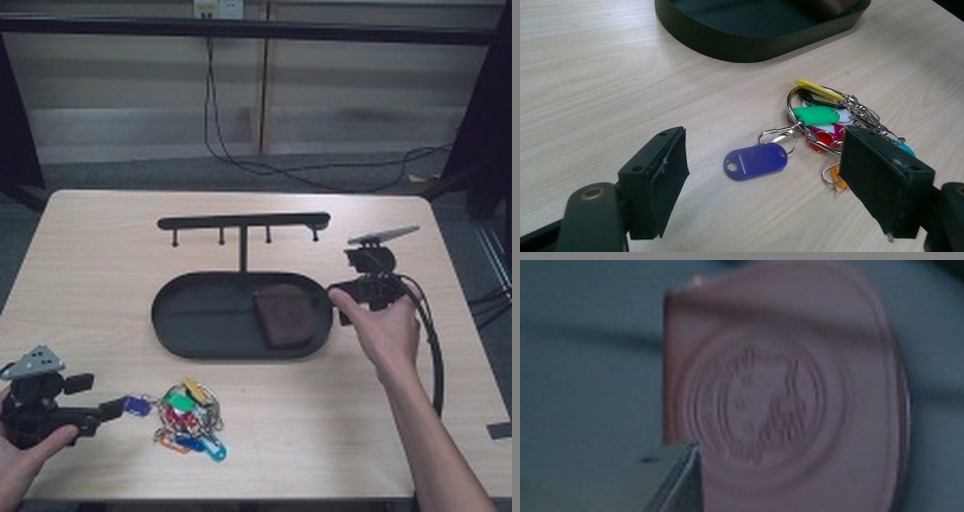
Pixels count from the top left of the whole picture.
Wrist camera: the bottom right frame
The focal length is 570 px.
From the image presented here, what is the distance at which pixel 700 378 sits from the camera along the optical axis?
0.658 feet

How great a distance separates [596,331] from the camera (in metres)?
0.270

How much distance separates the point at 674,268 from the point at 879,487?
0.143m

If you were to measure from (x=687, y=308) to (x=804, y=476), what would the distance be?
0.249 feet

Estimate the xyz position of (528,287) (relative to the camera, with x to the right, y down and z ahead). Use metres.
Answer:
(-0.100, -0.046, 0.296)

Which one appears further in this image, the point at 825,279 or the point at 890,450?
the point at 825,279

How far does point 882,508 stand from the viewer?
165mm

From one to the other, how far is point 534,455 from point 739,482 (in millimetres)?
119

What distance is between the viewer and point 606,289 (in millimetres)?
274

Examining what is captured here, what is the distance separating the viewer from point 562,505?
248mm

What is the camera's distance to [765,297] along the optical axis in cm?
19.7

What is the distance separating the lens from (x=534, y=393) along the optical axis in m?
0.274

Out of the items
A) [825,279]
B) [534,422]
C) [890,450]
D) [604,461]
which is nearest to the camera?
[890,450]

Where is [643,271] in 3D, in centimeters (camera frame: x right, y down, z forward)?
(-4.2, -5.0, 26.8)

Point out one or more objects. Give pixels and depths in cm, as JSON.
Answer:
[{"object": "dark brown embossed pouch", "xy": [791, 425], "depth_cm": 18.2}]

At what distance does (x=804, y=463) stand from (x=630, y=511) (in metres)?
0.103

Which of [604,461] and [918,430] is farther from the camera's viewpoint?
[604,461]

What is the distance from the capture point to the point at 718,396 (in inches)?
7.70
